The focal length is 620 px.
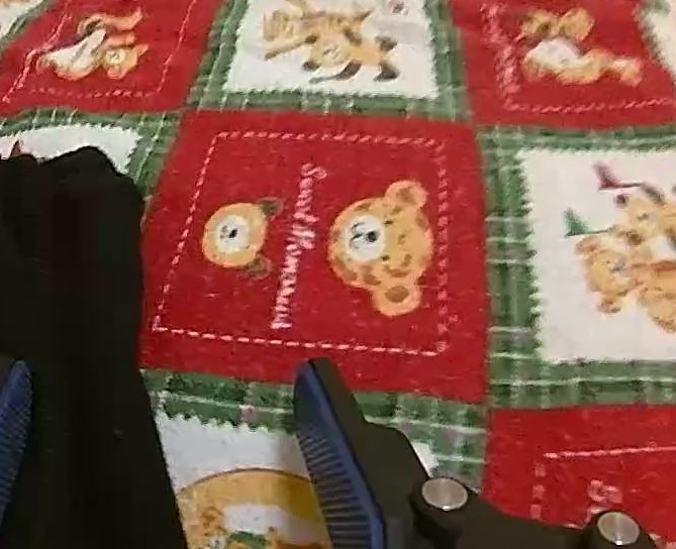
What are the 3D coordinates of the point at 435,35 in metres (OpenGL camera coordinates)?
(0.040, 0.088, -0.222)

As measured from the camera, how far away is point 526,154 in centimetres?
18.7

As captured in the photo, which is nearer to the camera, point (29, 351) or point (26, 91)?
point (29, 351)

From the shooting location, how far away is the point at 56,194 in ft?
0.514

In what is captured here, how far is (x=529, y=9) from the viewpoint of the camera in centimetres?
23.5

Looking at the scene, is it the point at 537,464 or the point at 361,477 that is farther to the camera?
the point at 537,464

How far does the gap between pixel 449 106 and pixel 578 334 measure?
8.8 cm

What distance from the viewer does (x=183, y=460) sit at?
0.424ft

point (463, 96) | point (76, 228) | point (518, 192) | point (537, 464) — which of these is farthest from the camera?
point (463, 96)

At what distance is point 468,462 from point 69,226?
0.382 feet

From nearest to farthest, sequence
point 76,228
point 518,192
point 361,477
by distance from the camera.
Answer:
point 361,477, point 76,228, point 518,192

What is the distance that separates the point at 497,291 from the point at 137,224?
3.83 inches

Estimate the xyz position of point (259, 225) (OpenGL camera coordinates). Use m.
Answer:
(-0.021, 0.013, -0.168)

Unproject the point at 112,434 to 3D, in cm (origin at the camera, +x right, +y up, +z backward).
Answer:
(-4.8, -3.6, -12.7)

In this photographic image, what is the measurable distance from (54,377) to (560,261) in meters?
0.133

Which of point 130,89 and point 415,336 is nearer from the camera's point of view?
point 415,336

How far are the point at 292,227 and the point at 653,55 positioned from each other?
0.548 feet

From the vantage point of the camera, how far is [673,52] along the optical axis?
0.217 meters

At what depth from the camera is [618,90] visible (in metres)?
0.205

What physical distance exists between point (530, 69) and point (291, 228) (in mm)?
114

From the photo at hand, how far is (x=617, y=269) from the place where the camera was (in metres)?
0.161

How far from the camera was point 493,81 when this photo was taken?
20.7cm

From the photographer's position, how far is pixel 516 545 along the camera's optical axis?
0.252 feet
